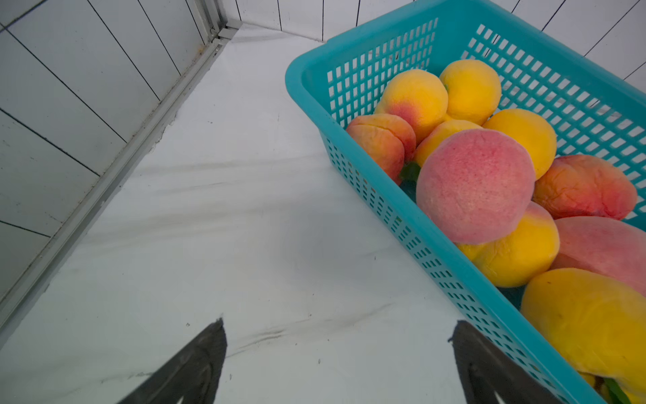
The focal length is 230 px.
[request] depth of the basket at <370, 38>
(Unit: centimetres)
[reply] around 22 cm
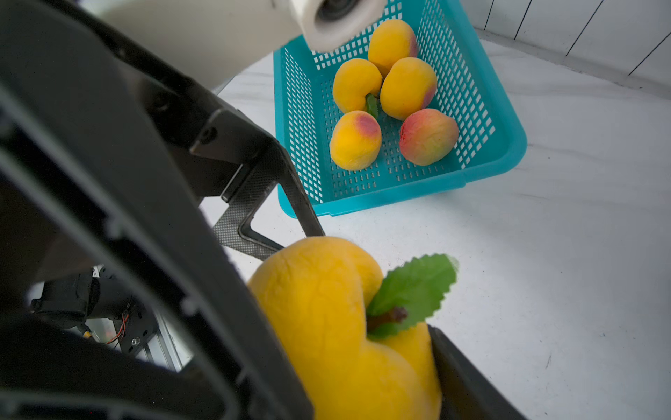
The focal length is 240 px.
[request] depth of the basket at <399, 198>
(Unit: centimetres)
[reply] around 24 cm
